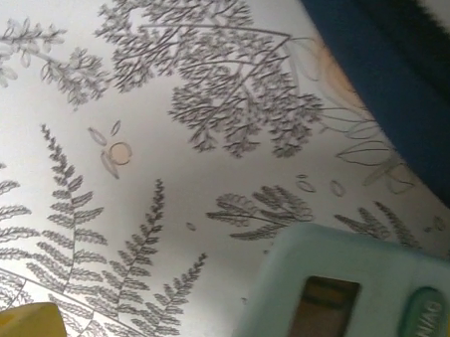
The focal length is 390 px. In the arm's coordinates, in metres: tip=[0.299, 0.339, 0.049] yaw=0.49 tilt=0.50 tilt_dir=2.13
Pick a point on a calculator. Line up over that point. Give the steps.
Calculator: pixel (347, 329)
Spot straight below the gripper: (256, 318)
Gap right in the picture ~ 0.022 m
Gap up in the picture ~ -0.003 m
Picture right, in the arm's axes = (cos(yaw), sin(yaw)) = (cos(0.49), sin(0.49)) = (0.882, 0.471)
Picture up, in the arm's axes = (-sin(yaw), cos(yaw)) = (-0.471, 0.882)
Move = gap right * picture right + gap up * picture up = 0.022 * (0.882, 0.471) + (-0.003) * (-0.471, 0.882) = (0.021, 0.008) m
New position = tip + move = (0.299, 0.339) + (0.021, 0.008) = (0.320, 0.347) m
Distance to move = sqrt(0.021**2 + 0.008**2) = 0.022 m
Lined up to begin with (within 0.02 m)? 0.022 >= 0.02, so no
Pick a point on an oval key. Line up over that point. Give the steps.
Oval key: pixel (425, 320)
Spot straight below the gripper: (256, 318)
Gap right in the picture ~ 0.043 m
Gap up in the picture ~ -0.004 m
Picture right, in the arm's axes = (cos(yaw), sin(yaw)) = (cos(0.49), sin(0.49)) = (0.882, 0.471)
Picture up, in the arm's axes = (-sin(yaw), cos(yaw)) = (-0.471, 0.882)
Move = gap right * picture right + gap up * picture up = 0.043 * (0.882, 0.471) + (-0.004) * (-0.471, 0.882) = (0.040, 0.017) m
New position = tip + move = (0.299, 0.339) + (0.040, 0.017) = (0.339, 0.356) m
Distance to move = sqrt(0.040**2 + 0.017**2) = 0.043 m
Lined up to begin with (within 0.02 m)? 0.043 >= 0.02, so no
